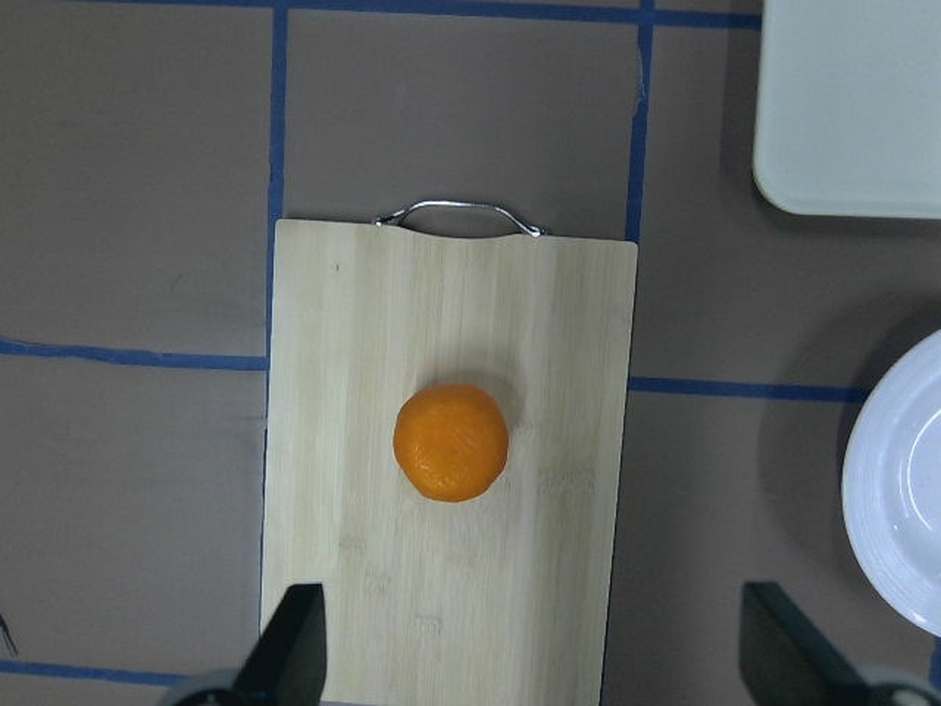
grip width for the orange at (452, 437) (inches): 2.7
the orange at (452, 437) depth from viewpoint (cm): 39.4
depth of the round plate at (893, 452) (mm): 444
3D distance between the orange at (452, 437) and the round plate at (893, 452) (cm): 29.1
